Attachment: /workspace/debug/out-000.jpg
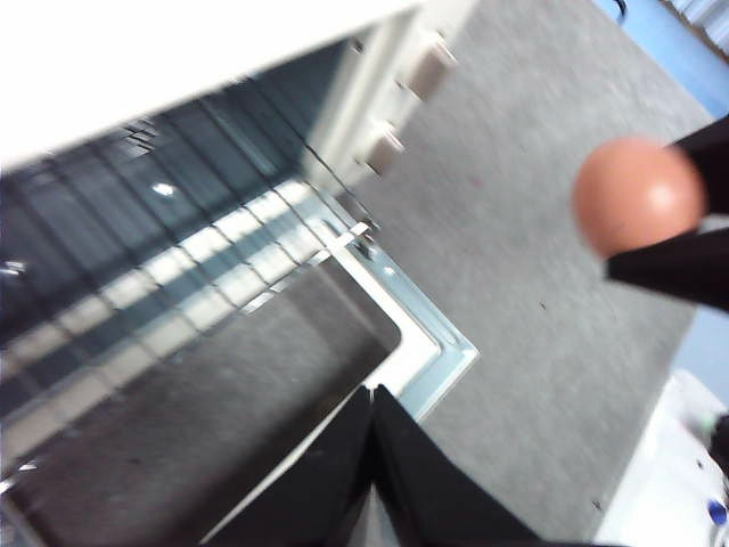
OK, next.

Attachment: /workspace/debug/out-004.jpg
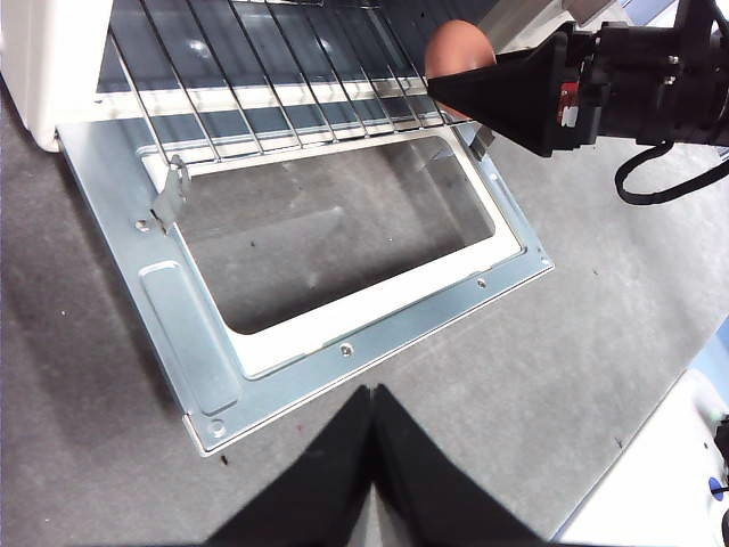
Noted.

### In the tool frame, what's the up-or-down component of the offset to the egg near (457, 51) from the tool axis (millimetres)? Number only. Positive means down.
-88

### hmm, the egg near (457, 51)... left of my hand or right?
right

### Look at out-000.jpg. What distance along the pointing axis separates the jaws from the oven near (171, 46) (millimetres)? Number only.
85

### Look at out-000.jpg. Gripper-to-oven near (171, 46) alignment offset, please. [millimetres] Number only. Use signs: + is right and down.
[-68, -82]

